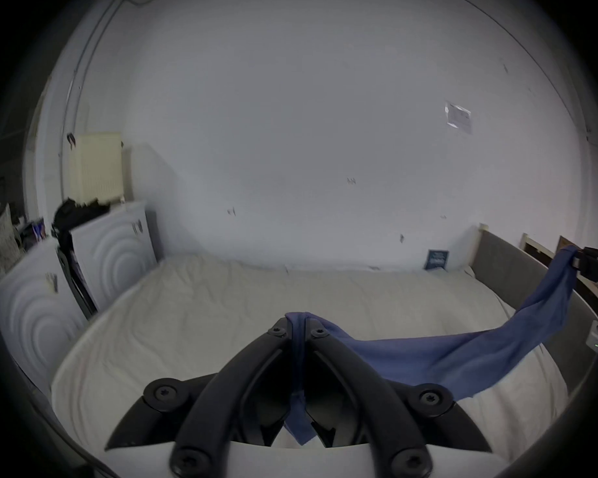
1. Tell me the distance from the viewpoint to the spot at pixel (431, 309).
roughly 0.636 m
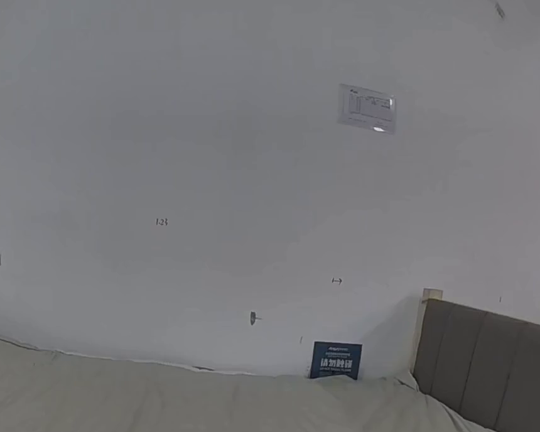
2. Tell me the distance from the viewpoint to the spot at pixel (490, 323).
roughly 0.776 m
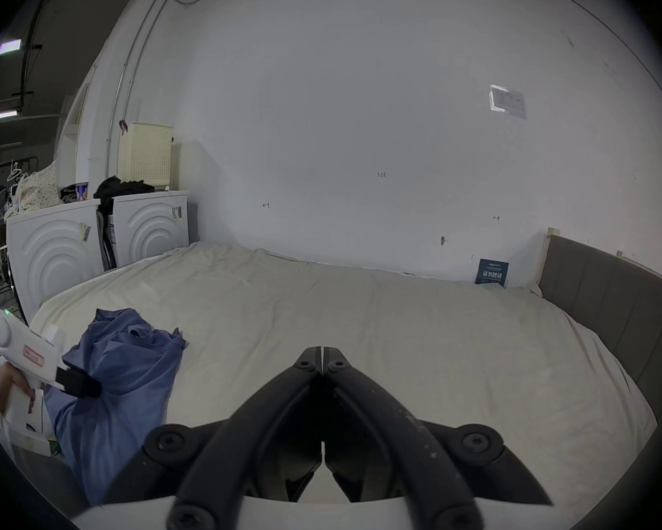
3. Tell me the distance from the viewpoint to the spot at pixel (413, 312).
roughly 0.657 m
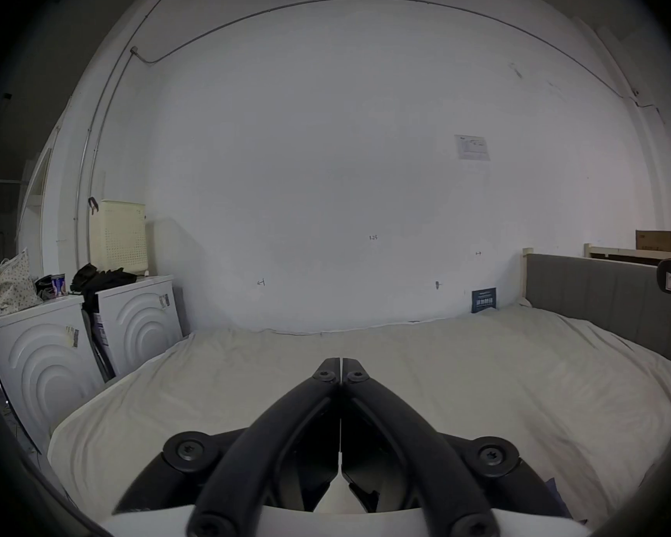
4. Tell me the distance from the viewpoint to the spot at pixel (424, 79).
roughly 0.993 m
